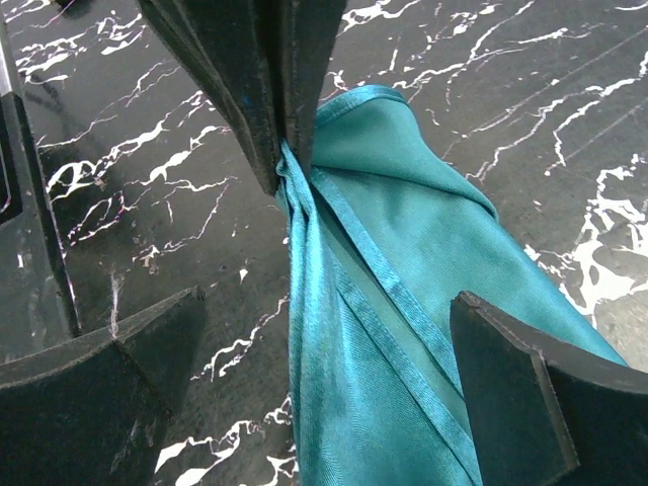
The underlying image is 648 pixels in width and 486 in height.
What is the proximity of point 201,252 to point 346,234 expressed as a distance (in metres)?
0.087

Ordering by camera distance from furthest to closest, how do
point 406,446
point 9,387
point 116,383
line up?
point 406,446
point 116,383
point 9,387

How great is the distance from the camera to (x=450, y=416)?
0.574 feet

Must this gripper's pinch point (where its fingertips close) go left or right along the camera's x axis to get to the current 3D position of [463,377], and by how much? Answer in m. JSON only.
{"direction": "right", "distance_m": 0.042}

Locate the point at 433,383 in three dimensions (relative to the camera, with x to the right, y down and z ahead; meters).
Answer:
(0.047, 0.059, 0.183)

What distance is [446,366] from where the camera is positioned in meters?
0.182

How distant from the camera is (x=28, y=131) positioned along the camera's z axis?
13.25 inches

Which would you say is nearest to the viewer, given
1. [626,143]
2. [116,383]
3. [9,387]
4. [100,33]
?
[9,387]

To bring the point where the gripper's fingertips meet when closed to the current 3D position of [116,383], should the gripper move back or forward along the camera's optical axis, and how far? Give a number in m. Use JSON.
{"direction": "back", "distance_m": 0.055}

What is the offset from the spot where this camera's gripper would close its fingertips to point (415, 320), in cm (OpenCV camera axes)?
(4.1, 1.5, 4.4)

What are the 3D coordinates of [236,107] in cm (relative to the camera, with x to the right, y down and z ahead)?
(-2.5, -3.9, 12.9)

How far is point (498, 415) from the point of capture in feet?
0.334

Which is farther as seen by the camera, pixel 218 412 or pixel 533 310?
pixel 218 412

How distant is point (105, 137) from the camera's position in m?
0.311

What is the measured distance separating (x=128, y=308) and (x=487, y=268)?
19.2 centimetres

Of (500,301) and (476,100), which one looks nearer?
(500,301)

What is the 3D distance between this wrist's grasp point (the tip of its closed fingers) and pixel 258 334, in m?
0.084

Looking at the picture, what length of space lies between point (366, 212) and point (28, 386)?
167 millimetres

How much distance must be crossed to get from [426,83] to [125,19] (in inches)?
10.25

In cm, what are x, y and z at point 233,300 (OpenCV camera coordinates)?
(-4.7, 3.0, 23.3)

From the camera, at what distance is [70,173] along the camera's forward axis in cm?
30.7

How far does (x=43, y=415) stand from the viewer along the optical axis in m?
0.072

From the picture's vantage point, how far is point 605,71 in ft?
0.750

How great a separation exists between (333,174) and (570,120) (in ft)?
0.418

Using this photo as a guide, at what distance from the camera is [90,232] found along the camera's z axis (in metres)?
0.279

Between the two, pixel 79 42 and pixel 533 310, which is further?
pixel 79 42

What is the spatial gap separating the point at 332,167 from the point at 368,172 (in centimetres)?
1.9
